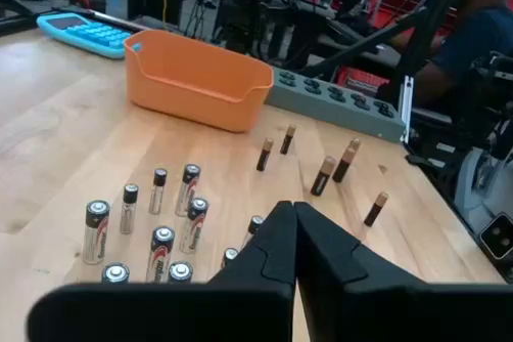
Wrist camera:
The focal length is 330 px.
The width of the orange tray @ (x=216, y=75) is 18.6 centimeters.
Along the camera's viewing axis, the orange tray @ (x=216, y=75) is 55.0 centimeters out.
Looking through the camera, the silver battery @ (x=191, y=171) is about 28.7 centimeters away.
